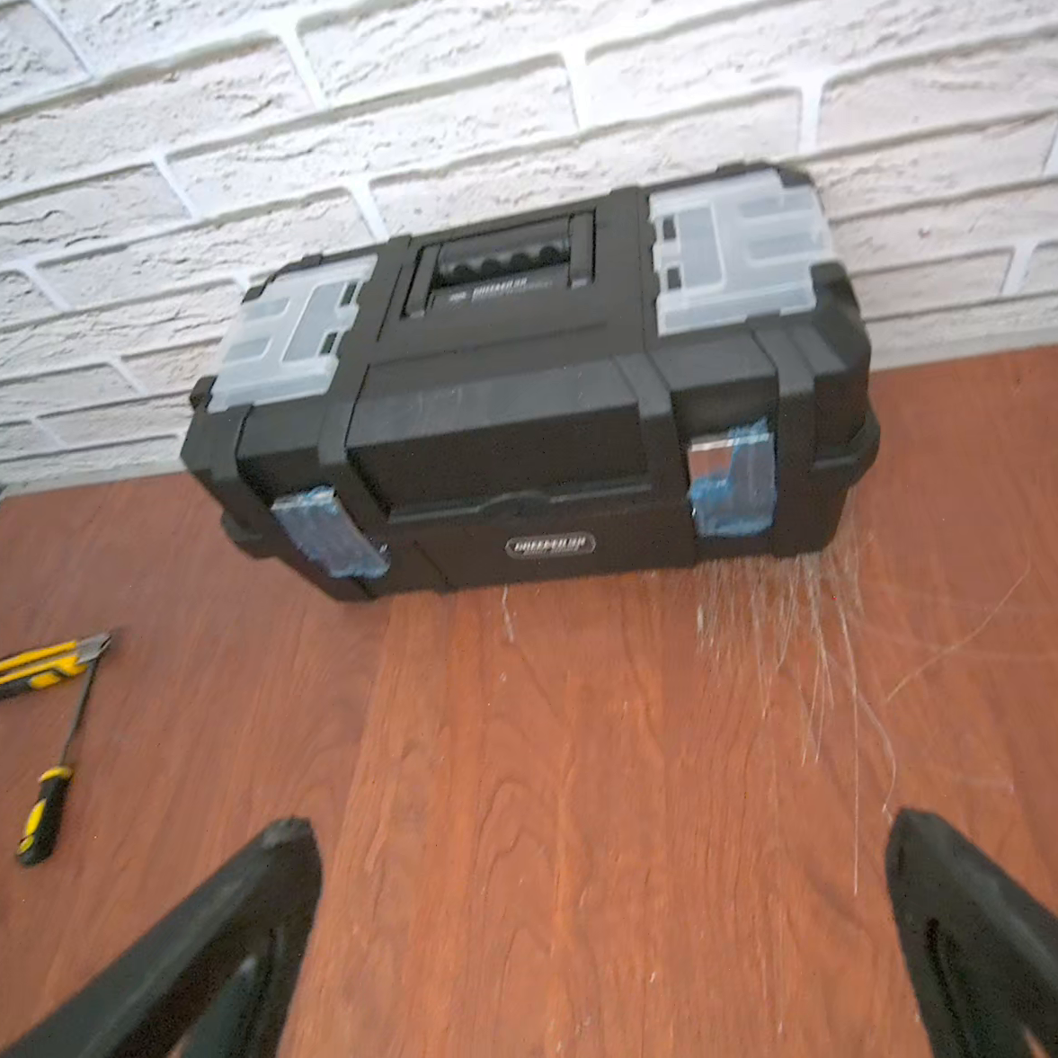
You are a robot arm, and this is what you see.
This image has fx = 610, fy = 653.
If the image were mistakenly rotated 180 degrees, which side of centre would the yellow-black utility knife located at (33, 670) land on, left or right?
Right.

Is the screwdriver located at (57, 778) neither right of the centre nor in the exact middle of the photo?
Yes.

